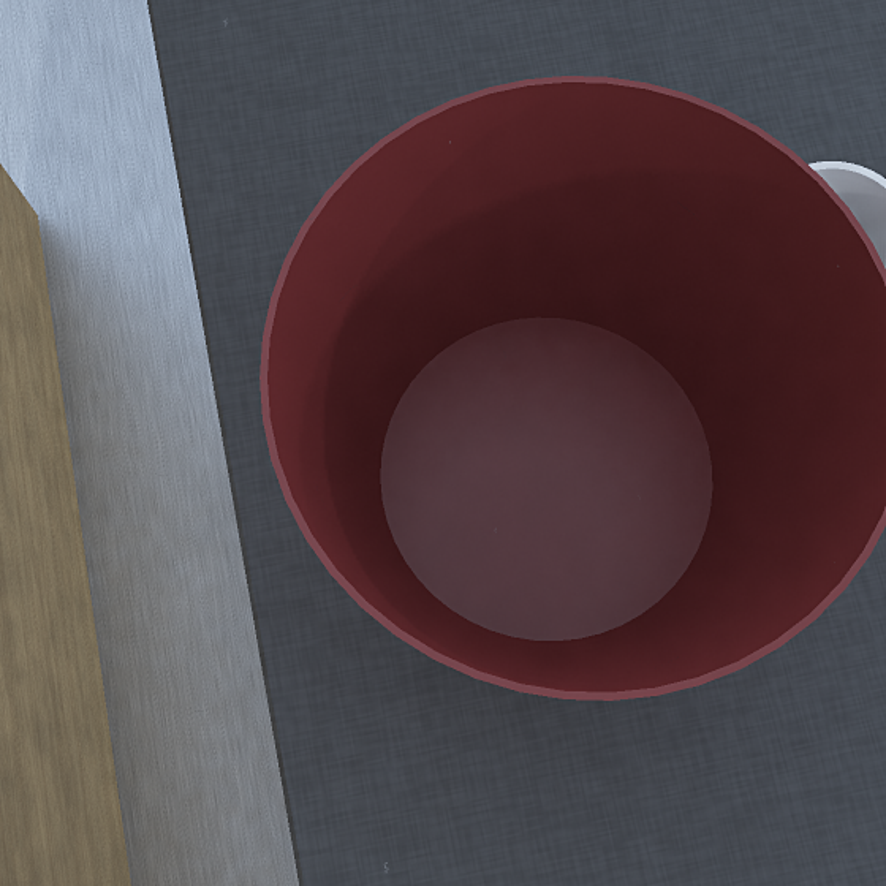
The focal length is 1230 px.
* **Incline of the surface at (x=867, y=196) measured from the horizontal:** 85°
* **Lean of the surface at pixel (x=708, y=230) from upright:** 11°
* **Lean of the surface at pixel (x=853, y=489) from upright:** 8°
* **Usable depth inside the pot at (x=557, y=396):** 13 centimetres
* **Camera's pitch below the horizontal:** 75°
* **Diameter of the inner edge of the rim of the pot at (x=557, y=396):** 18 centimetres
